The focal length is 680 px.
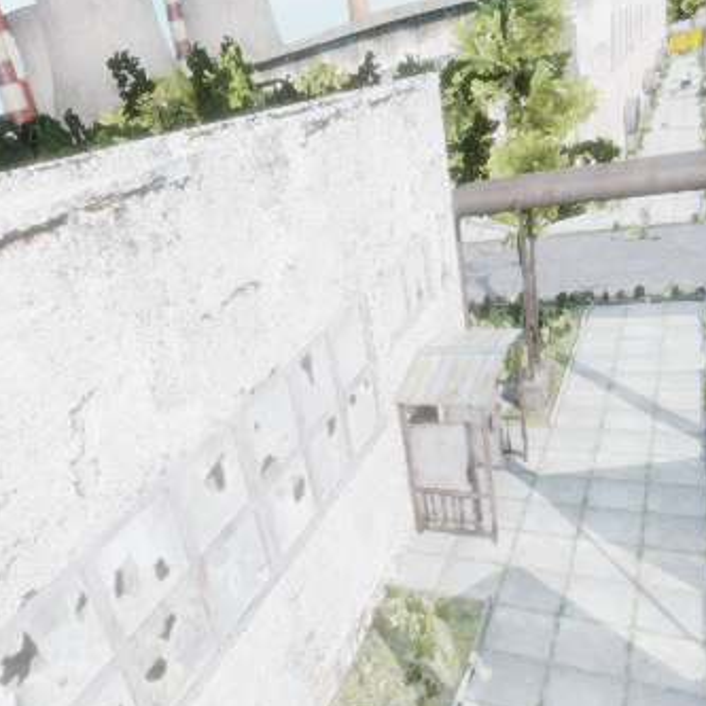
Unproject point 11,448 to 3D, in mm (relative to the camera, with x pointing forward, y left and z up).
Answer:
(4880, 2638, -735)

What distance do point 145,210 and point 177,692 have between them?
526 centimetres

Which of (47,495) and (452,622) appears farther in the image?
(452,622)

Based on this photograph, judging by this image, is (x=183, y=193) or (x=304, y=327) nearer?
(x=183, y=193)

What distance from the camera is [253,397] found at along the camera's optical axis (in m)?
8.12

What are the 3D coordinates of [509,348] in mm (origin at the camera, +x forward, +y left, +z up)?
(19993, -4266, 64)

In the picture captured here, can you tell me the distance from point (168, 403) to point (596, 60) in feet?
108

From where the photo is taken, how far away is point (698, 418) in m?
15.9

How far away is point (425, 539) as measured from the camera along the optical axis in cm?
1326

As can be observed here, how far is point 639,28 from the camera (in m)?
52.5

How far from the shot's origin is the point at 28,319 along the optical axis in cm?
506

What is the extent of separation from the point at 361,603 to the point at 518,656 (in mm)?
2448

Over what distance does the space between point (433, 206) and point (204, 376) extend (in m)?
8.42

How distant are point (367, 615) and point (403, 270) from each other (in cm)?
615

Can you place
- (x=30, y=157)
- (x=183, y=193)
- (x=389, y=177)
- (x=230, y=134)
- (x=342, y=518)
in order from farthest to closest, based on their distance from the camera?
(x=30, y=157) → (x=230, y=134) → (x=389, y=177) → (x=342, y=518) → (x=183, y=193)

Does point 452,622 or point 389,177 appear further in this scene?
point 389,177

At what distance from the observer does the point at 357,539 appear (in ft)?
35.6

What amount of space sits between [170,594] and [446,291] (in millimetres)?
10015

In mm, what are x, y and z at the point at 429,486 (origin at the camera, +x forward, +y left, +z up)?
(13338, -1402, -2608)

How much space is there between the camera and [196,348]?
23.1 feet

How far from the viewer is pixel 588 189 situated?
15.0m

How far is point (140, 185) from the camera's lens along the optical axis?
6.29 metres

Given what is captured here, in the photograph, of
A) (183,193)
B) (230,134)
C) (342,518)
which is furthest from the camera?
(230,134)
